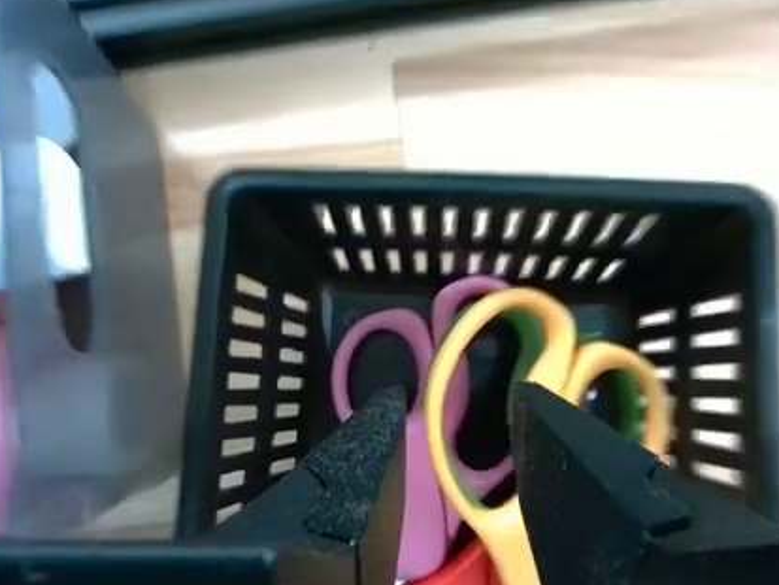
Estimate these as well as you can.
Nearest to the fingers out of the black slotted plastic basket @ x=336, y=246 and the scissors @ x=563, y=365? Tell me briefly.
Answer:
The scissors are closer.
